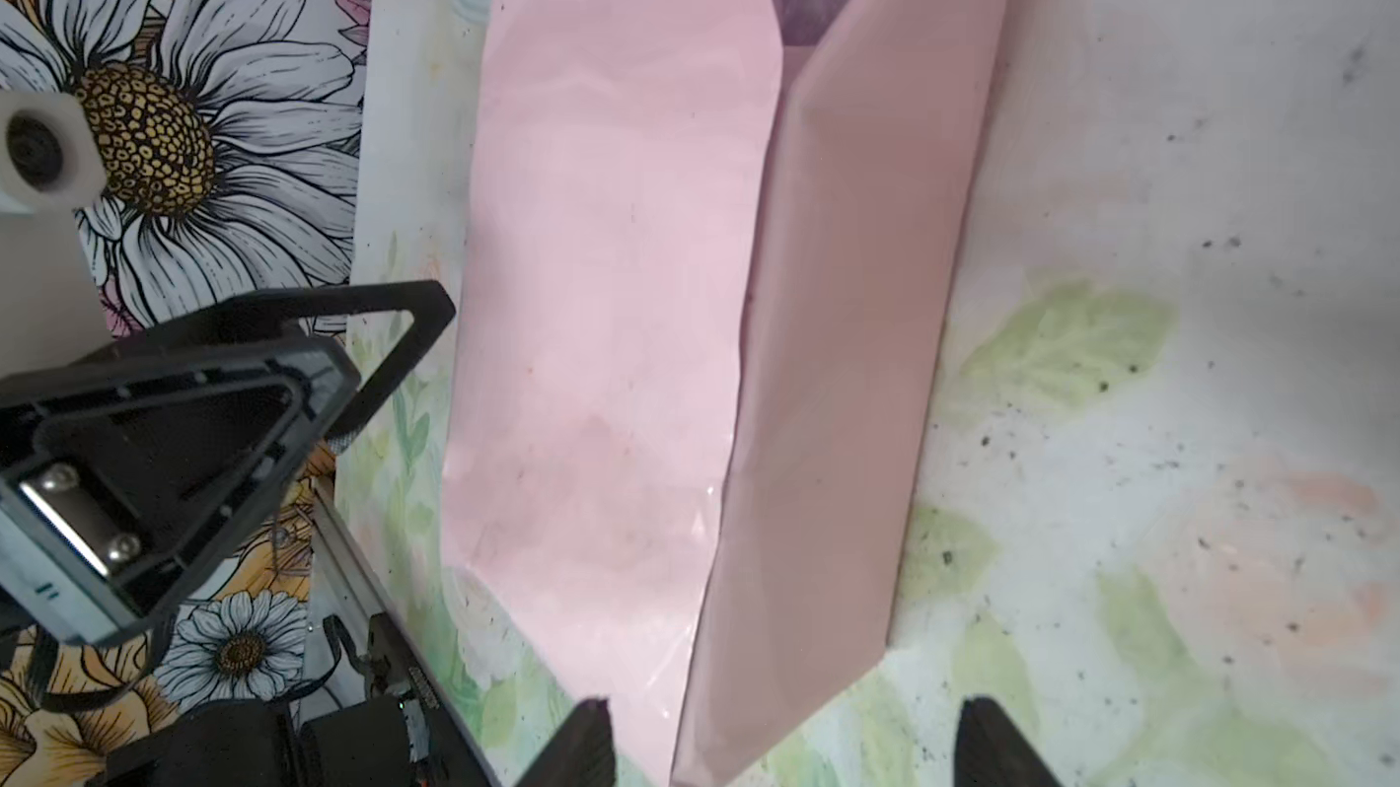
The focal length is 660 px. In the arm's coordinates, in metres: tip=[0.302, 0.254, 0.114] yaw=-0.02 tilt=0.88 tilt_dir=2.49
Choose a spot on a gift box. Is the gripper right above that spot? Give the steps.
Gift box: pixel (725, 179)
Going straight down, the gripper lands at: (1055, 572)
Gap right in the image ≈ -0.035 m
Gap up in the image ≈ 0.083 m
Image right, in the arm's axes = (cos(yaw), sin(yaw)) = (cos(-0.02), sin(-0.02)) = (1.000, -0.020)
Image up, in the arm's axes = (-sin(yaw), cos(yaw)) = (0.020, 1.000)
Move = gap right × image right + gap up × image up = -0.035 × (1.000, -0.020) + 0.083 × (0.020, 1.000) = (-0.033, 0.084) m
Goal = tip + move = (0.302, 0.254) + (-0.033, 0.084) = (0.269, 0.338) m
Distance to move = √((-0.033)² + 0.084²) = 0.090 m
Lined up (within 0.02 m)? 0.090 ≥ 0.02, so no
